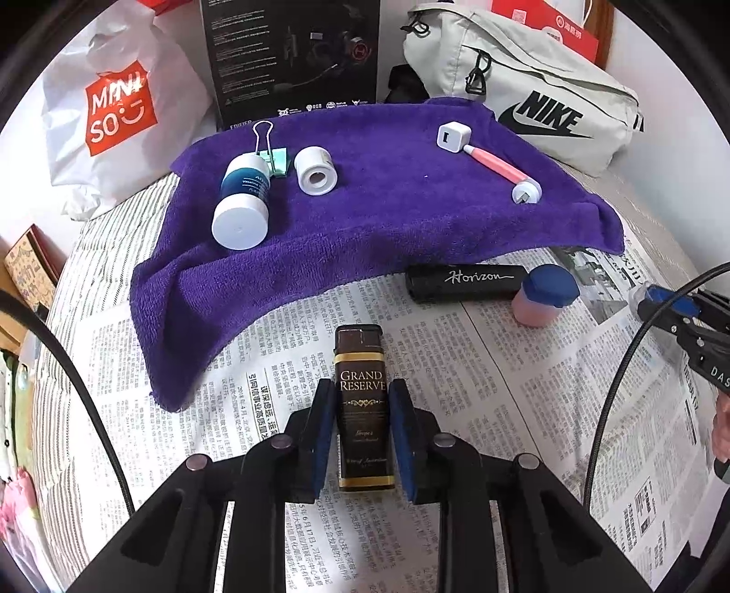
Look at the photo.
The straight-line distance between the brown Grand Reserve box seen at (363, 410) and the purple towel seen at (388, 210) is 13.8 cm.
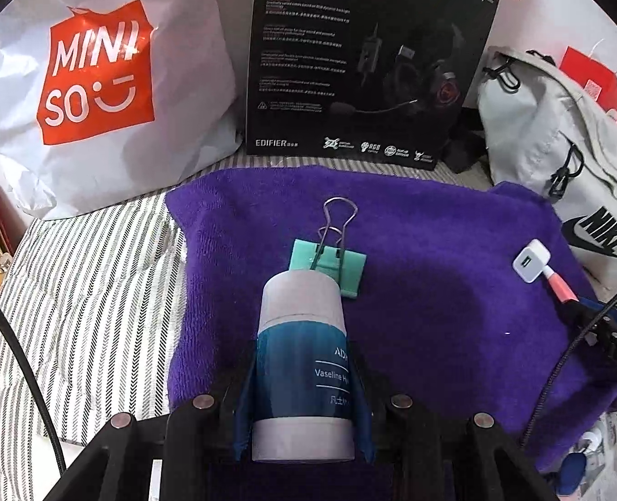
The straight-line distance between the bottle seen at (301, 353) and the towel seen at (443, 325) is 11.2 cm.
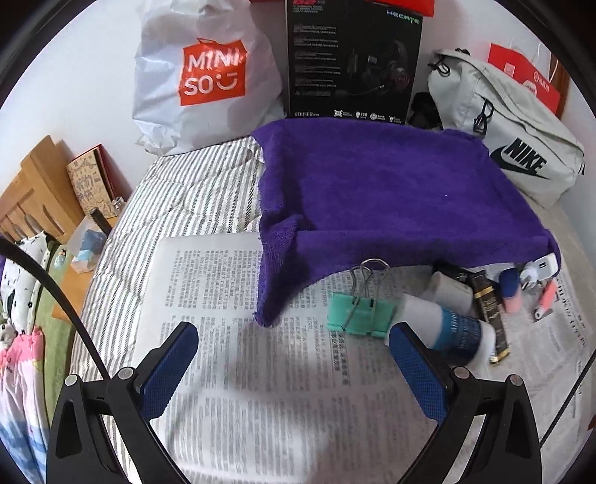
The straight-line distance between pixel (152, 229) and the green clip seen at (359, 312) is 21.8 cm.
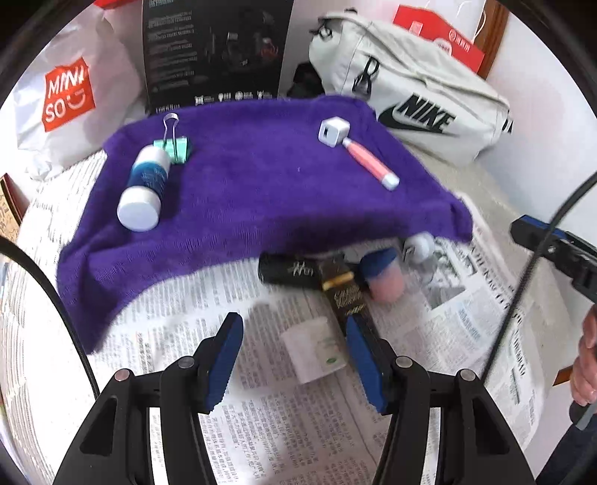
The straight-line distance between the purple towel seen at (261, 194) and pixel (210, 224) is 5.3 cm.
